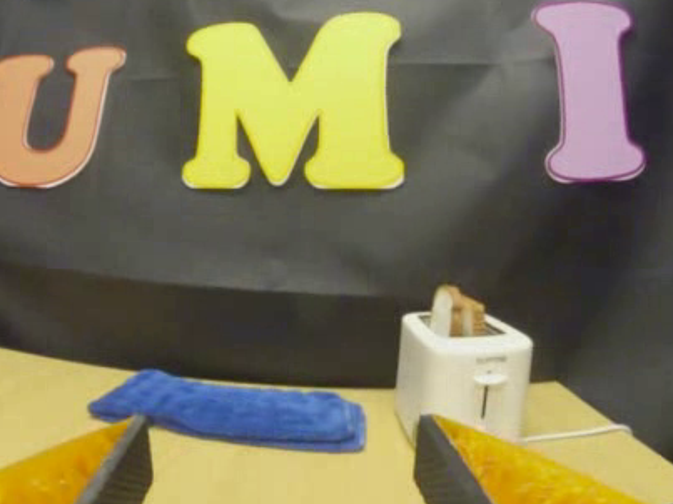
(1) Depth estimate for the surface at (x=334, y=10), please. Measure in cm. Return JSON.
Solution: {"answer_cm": 76.6}
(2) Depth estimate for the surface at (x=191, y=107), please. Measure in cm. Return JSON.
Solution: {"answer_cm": 80.2}
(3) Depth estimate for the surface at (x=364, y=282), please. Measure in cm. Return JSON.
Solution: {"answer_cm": 76.3}
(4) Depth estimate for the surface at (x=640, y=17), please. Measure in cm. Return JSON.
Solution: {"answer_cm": 63.7}
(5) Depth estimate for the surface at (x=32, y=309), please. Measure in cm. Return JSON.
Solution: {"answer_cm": 83.9}
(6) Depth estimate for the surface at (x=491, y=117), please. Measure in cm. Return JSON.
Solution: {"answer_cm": 71.7}
